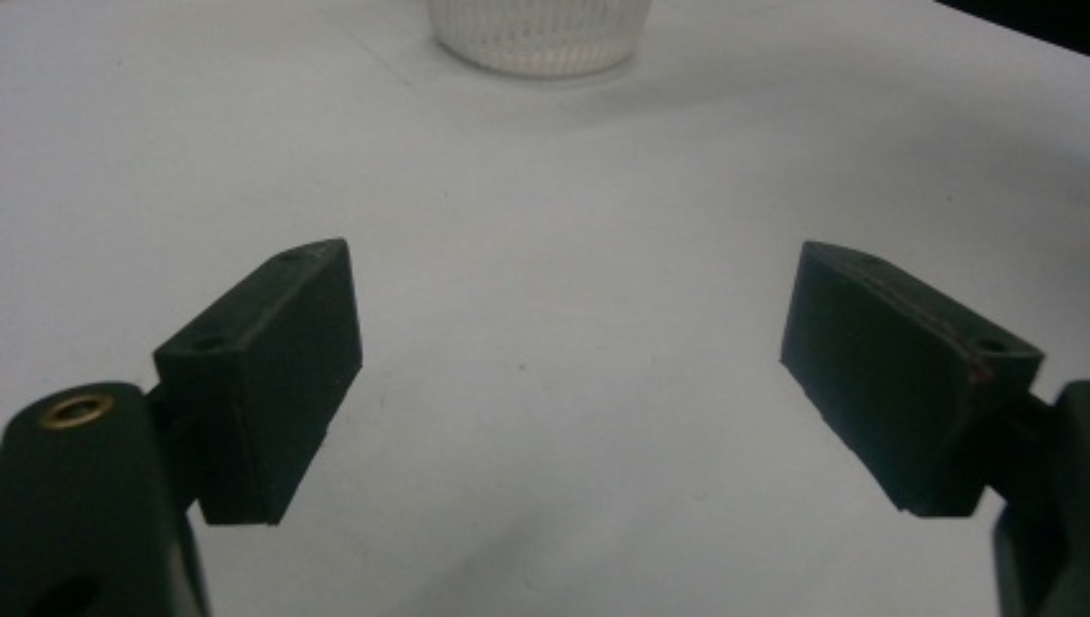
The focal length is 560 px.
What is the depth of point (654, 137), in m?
0.278
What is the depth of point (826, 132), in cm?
31.1
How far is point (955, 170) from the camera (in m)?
0.301
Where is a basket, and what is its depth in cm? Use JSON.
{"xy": [541, 34], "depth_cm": 28.1}
